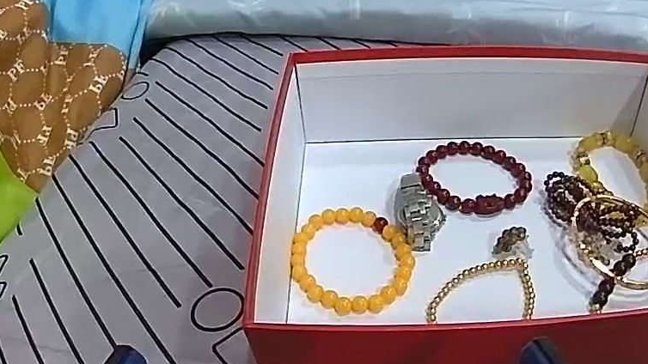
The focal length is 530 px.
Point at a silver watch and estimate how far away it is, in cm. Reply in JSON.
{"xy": [418, 211], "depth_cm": 26.4}
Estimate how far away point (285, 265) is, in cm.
24.3
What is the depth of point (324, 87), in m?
0.307
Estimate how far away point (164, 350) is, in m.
0.229
